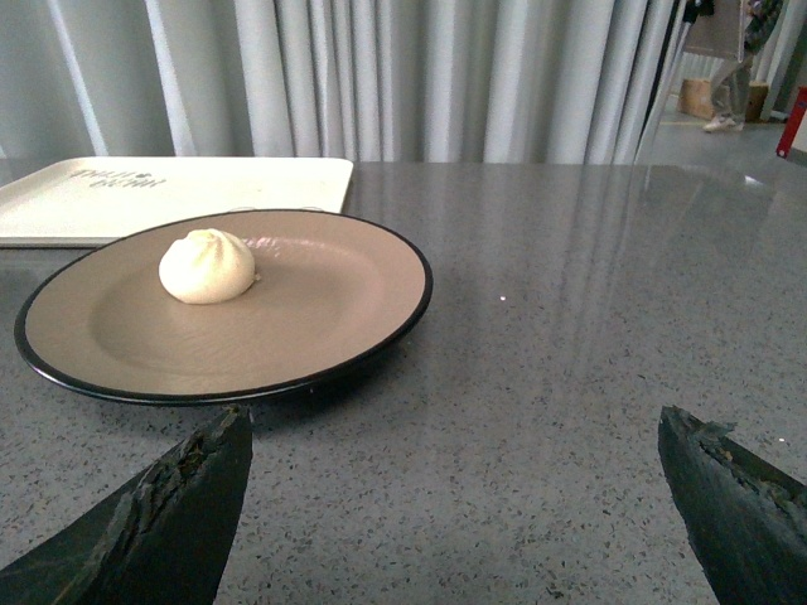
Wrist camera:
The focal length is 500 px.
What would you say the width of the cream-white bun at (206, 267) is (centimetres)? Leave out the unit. 5.8
